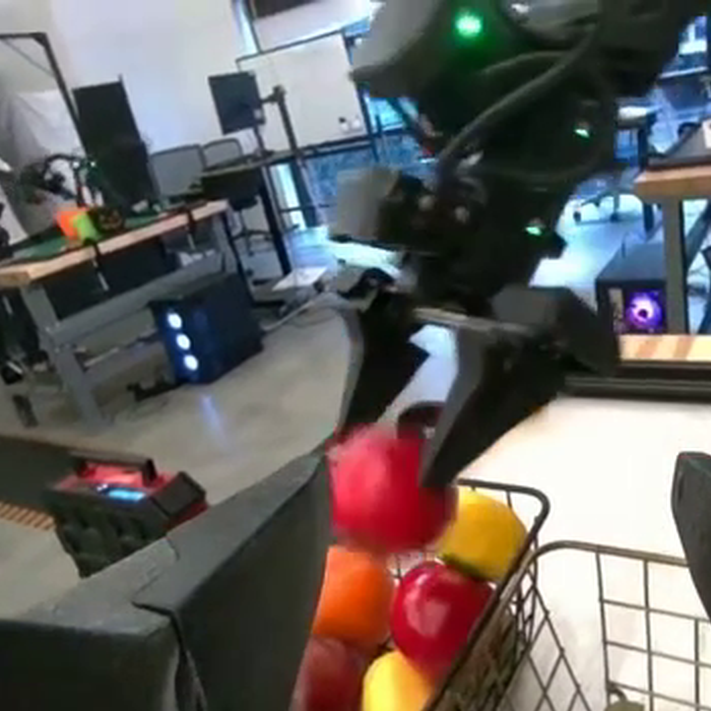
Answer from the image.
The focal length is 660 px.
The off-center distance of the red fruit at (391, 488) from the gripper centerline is three centimetres to the left.
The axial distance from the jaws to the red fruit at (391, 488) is seventeen centimetres.
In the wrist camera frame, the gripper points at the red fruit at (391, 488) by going down.
